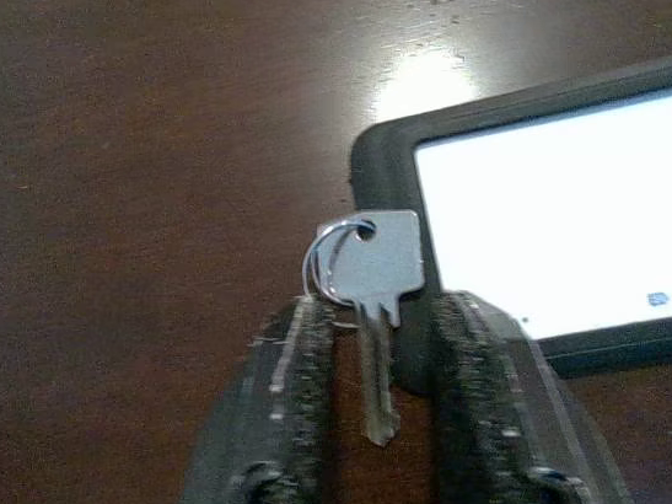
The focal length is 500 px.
Operator: Pixel 11,349 — depth in metres? Number only.
Robot: 0.129
Operator: Is the camera closer to pixel 568,397 than to pixel 506,188?
Robot: yes
Operator: Estimate the distance from the camera to pixel 116,21. I need it in metres. Number only.
Robot: 0.152
Operator: Which is closest to the camera between pixel 600,271 and pixel 575,43?
Robot: pixel 600,271
Operator: How far is pixel 593,299 from where the picture was taken in metres? Number only.
Robot: 0.104
